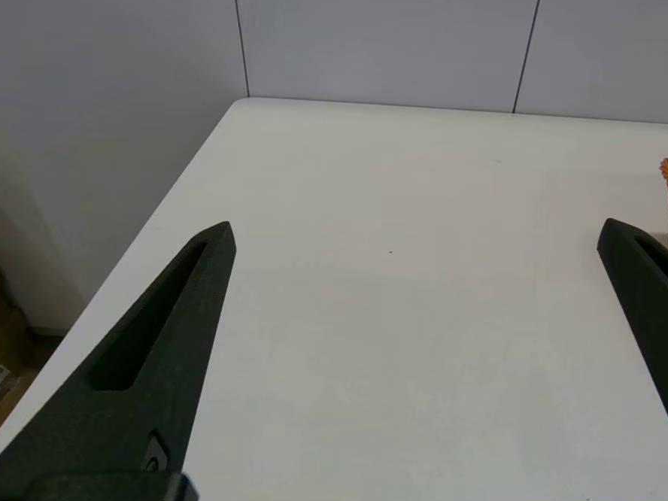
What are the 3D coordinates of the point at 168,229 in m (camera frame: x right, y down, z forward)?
(-0.152, -0.020, 0.470)

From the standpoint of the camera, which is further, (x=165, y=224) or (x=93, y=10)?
(x=93, y=10)

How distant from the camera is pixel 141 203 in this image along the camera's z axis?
86.5 cm

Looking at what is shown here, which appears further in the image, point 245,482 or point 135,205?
point 135,205

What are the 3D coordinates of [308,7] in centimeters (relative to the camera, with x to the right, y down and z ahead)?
(-3.0, -30.9, 62.4)

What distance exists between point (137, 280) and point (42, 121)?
1.654ft

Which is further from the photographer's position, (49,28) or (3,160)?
(3,160)

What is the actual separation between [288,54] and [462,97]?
24.9cm

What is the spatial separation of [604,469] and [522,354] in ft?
0.313

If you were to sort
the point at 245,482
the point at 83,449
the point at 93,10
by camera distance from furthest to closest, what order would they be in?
the point at 93,10
the point at 245,482
the point at 83,449

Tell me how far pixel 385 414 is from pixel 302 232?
205 millimetres

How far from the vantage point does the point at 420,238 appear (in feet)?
1.512

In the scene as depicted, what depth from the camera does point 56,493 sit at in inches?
2.37

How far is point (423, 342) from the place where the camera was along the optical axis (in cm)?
36.5

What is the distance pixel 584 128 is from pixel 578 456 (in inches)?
20.45

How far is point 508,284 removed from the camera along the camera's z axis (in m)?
0.414

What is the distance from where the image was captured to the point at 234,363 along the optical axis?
35.2 cm

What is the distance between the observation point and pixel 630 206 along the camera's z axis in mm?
511

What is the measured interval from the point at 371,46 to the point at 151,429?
0.651 meters

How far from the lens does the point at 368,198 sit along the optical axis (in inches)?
20.14

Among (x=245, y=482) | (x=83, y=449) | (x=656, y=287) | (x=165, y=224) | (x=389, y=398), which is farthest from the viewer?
(x=165, y=224)

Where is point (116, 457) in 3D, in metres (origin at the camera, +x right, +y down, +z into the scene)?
(-0.028, 0.027, 0.067)

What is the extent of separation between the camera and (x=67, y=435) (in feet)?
0.225
